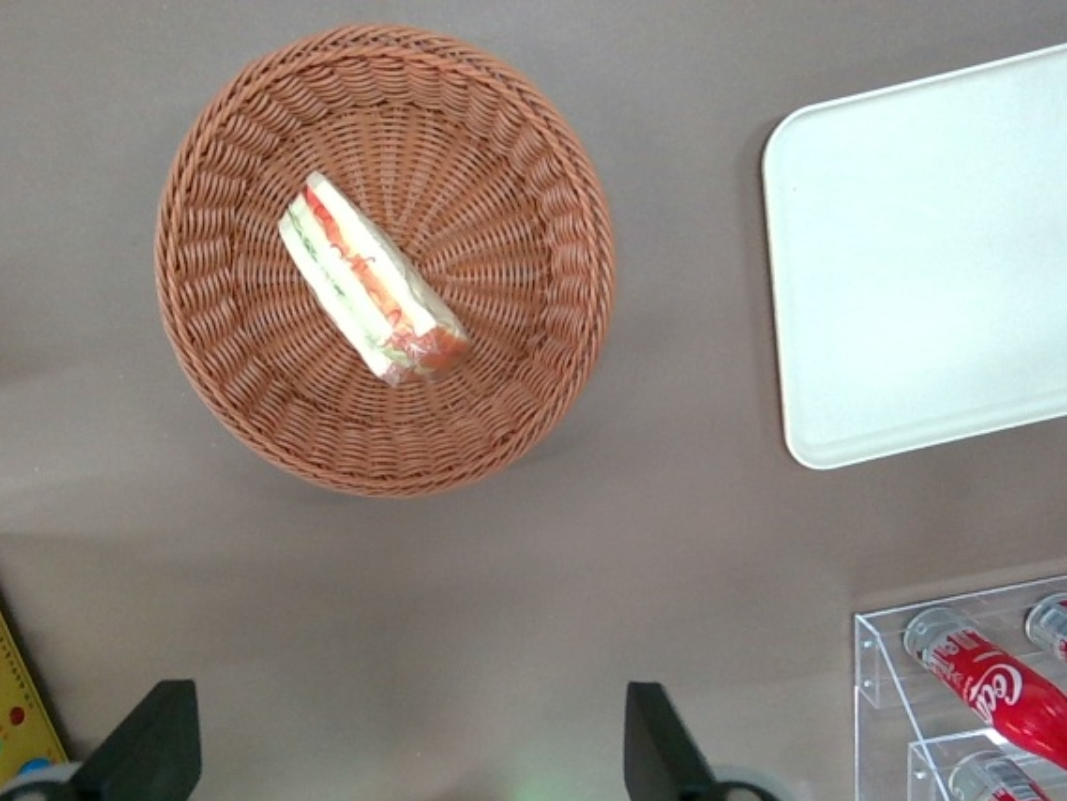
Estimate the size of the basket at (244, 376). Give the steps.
Real span ≈ 29.0 cm
Edges: (218, 94), (552, 428)
Span in pixels = √((552 - 218)² + (428 - 94)²) = 472 px
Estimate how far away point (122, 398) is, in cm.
53.9
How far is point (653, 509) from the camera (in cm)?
58.7
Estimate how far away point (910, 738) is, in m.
0.68
